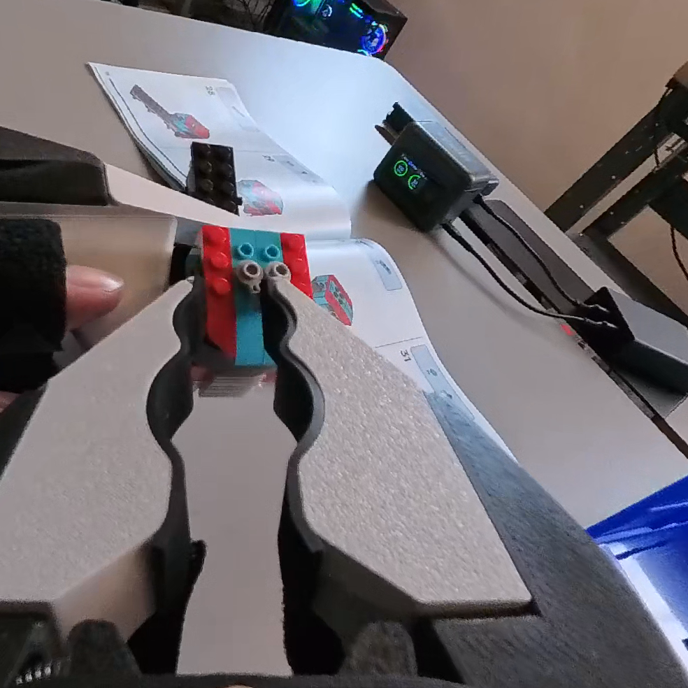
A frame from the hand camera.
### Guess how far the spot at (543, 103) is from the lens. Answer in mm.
About 2671 millimeters.

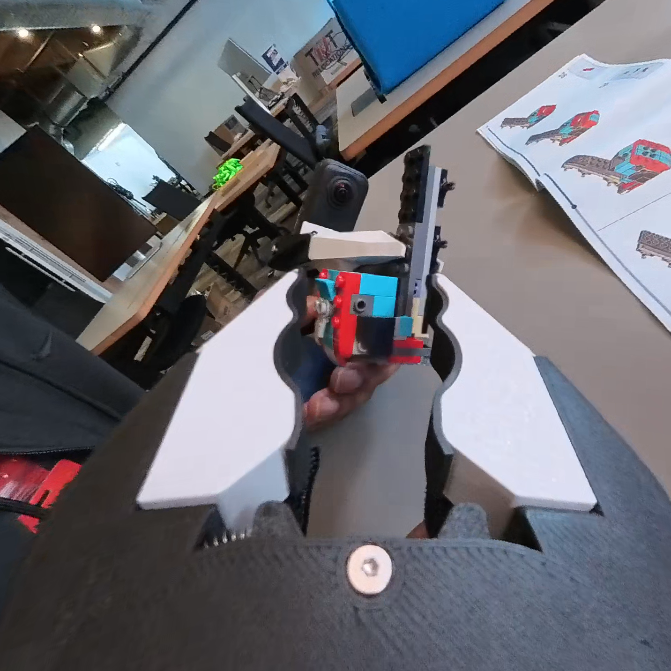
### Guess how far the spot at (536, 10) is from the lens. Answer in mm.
About 768 millimeters.

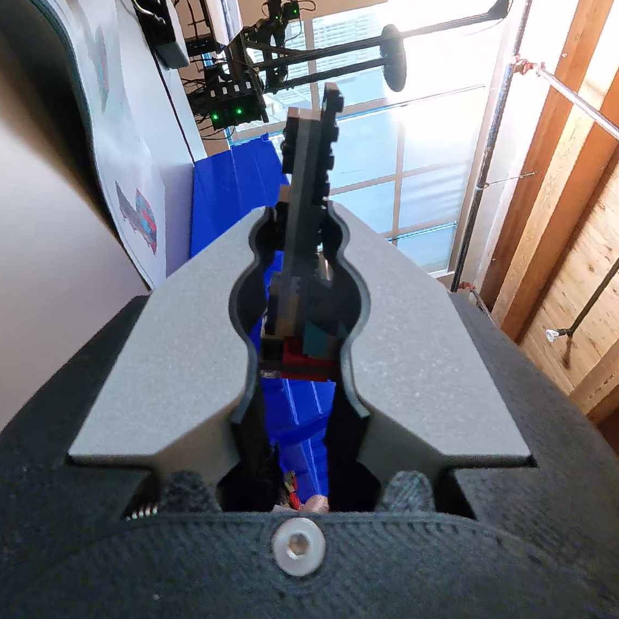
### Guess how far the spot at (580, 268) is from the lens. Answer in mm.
About 3928 millimeters.

